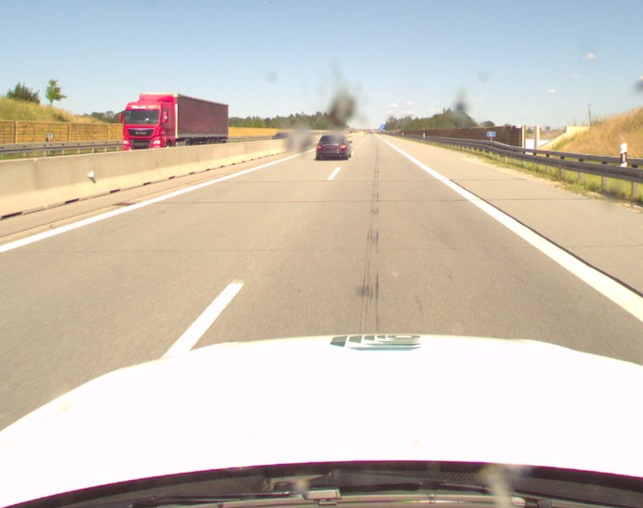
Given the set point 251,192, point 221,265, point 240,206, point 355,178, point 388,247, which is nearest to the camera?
point 221,265

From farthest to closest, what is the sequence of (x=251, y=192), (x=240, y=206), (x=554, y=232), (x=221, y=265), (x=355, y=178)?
1. (x=355, y=178)
2. (x=251, y=192)
3. (x=240, y=206)
4. (x=554, y=232)
5. (x=221, y=265)

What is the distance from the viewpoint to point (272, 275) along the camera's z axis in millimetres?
5889

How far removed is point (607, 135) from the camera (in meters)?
25.1

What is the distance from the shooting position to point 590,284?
211 inches

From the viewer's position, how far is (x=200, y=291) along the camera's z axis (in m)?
5.65

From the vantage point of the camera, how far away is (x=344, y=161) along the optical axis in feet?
89.4

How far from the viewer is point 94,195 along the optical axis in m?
13.3

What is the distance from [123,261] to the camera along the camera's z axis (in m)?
6.96

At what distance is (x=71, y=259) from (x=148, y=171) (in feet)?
33.3

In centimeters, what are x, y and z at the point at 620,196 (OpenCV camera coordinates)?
(654, -118, 1153)

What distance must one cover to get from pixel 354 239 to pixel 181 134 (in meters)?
32.4

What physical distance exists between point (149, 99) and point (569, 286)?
34.9 metres

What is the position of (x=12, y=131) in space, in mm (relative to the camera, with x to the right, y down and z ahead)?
(-18818, -7524, 34557)

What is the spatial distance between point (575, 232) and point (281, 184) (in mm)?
9516

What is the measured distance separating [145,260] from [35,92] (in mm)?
72145

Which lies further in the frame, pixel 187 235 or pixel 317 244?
pixel 187 235

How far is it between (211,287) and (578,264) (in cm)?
393

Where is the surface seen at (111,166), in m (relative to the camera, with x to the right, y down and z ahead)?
(-5.34, -2.27, 14.44)

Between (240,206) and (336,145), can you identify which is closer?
(240,206)

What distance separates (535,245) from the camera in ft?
23.1

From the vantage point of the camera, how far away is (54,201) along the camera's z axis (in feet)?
38.8

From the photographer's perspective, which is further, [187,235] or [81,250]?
[187,235]
